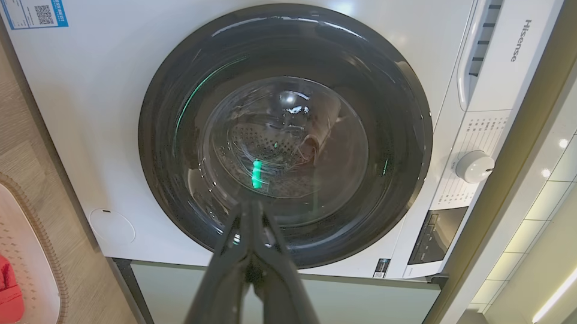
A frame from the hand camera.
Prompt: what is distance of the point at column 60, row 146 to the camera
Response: 21.0in

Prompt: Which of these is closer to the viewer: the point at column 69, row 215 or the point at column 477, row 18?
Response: the point at column 477, row 18

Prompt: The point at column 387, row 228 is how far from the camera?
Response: 21.8in

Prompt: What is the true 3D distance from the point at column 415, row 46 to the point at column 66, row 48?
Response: 20.7in

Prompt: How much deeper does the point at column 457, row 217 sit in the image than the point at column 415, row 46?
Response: 6.3in

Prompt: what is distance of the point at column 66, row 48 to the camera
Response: 17.2in

